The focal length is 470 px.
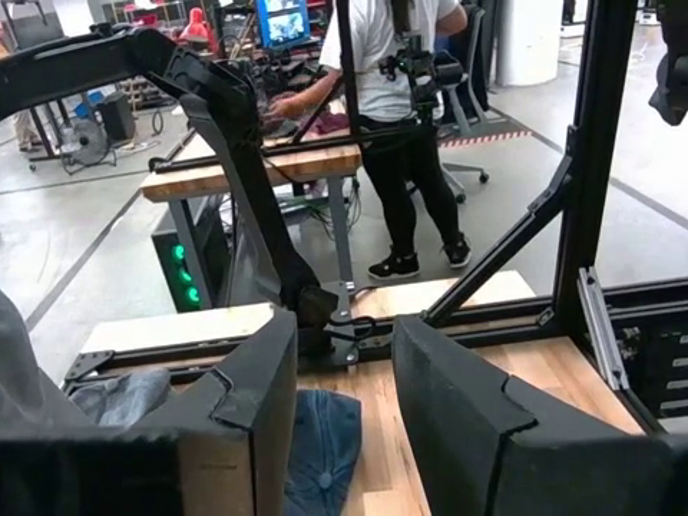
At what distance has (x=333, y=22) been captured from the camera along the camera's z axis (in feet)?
5.010

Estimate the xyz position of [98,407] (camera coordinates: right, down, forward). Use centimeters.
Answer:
(-32.4, 19.8, 58.3)

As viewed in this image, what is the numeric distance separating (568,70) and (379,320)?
590.2 cm

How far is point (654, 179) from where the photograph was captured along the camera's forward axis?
308.5 centimetres

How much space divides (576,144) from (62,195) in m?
4.677

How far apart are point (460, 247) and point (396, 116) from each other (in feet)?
3.047

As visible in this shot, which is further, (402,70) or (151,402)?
(402,70)

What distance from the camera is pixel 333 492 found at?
0.490 meters

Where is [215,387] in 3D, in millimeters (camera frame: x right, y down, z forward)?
(-19, 19, 68)

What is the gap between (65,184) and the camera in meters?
4.424

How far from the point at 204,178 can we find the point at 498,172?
2.582 metres

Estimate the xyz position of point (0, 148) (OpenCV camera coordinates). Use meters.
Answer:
(-4.187, -1.340, 5.313)

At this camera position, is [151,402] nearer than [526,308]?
Yes

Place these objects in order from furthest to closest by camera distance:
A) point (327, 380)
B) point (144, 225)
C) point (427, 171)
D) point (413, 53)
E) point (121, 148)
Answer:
1. point (121, 148)
2. point (144, 225)
3. point (427, 171)
4. point (413, 53)
5. point (327, 380)

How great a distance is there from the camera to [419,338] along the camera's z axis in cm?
9.0

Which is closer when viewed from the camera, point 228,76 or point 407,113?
point 228,76

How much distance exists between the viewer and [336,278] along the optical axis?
2.345 m

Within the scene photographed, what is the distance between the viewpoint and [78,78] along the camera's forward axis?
378 millimetres

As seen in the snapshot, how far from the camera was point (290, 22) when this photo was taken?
2.745 metres

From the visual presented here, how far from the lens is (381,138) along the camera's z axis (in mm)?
1685

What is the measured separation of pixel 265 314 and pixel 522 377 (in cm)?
41.5

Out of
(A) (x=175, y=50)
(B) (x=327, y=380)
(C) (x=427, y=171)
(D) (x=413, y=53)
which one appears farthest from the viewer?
(C) (x=427, y=171)

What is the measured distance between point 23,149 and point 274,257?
6.042 meters
